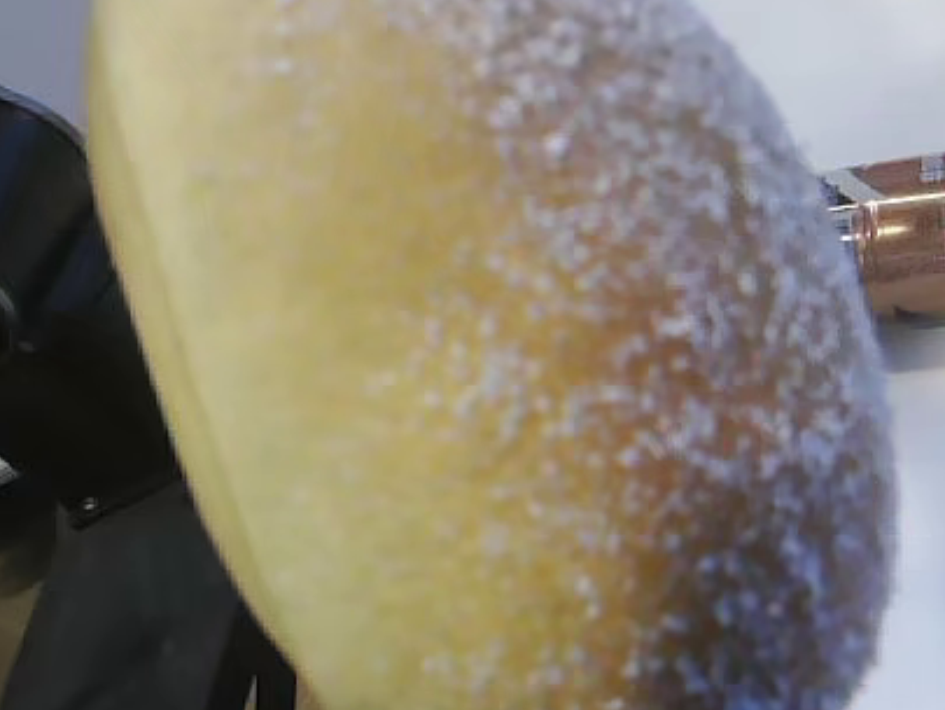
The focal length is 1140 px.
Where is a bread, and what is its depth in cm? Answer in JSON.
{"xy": [493, 293], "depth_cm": 7.5}
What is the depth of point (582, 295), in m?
0.07
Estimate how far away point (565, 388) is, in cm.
7.5
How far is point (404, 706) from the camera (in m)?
0.08
